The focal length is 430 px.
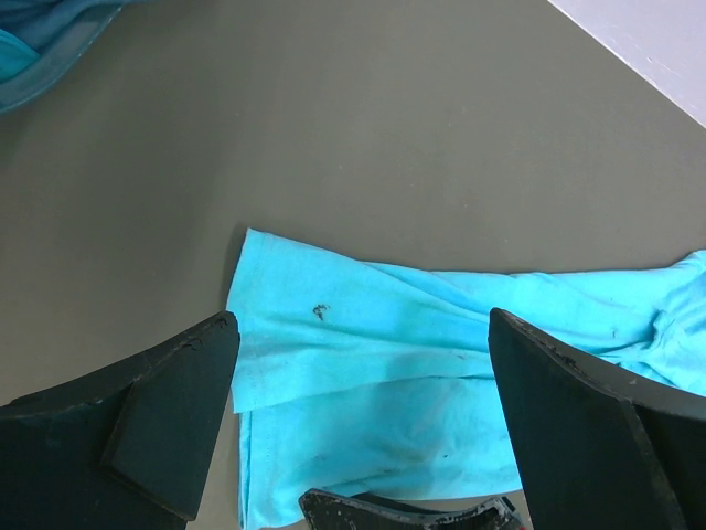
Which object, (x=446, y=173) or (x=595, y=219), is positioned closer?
(x=446, y=173)

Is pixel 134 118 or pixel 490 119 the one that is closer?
pixel 134 118

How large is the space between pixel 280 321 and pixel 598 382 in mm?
236

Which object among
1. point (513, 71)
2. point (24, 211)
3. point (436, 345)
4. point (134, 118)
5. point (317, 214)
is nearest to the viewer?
point (24, 211)

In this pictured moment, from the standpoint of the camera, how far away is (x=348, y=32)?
0.346m

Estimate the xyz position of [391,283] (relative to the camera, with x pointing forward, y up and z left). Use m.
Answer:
(0.334, -0.014, -0.025)

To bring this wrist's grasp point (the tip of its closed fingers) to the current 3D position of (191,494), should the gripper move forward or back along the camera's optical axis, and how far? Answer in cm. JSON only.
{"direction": "back", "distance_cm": 3.9}

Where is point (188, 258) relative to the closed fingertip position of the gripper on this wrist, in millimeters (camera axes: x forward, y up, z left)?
(133, 24, 113)

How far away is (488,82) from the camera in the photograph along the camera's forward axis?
1.336 feet

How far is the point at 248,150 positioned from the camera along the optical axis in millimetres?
304

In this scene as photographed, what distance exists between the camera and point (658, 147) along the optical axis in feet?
1.701

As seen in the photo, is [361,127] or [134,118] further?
[361,127]

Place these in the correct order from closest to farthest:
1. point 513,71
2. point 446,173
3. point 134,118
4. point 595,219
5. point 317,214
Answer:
point 134,118 → point 317,214 → point 446,173 → point 513,71 → point 595,219

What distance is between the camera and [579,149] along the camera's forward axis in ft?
1.499

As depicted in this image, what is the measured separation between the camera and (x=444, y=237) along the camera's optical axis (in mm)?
372

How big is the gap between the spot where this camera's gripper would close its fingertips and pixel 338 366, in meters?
0.164

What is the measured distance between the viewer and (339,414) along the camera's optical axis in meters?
0.314

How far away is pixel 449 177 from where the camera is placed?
1.246 feet

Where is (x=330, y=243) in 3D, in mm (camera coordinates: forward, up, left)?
(326, 17, 21)

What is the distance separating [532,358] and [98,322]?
0.821 feet

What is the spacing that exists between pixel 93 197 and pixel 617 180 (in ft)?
1.660

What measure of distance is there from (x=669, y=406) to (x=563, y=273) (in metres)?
0.397

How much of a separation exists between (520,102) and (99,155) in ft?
1.213

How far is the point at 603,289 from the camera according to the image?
1.475ft

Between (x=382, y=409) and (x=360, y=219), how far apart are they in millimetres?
147

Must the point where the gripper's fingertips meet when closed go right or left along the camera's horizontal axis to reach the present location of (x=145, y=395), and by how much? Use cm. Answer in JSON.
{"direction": "left", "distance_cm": 4.5}

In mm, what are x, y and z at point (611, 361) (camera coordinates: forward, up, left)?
(436, -98, -258)
